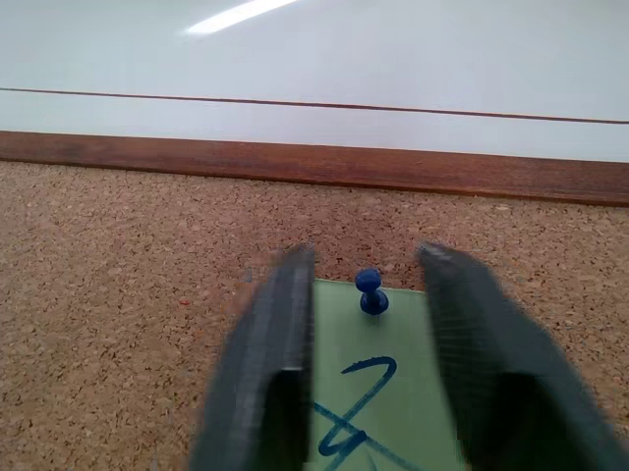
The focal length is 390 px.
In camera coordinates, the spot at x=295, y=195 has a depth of 0.145 m.
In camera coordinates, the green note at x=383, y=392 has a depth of 0.101 m.
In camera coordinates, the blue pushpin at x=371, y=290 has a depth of 0.109 m.
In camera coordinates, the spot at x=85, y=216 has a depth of 0.152 m.
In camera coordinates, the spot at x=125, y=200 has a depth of 0.154 m.
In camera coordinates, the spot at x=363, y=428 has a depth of 0.097 m.
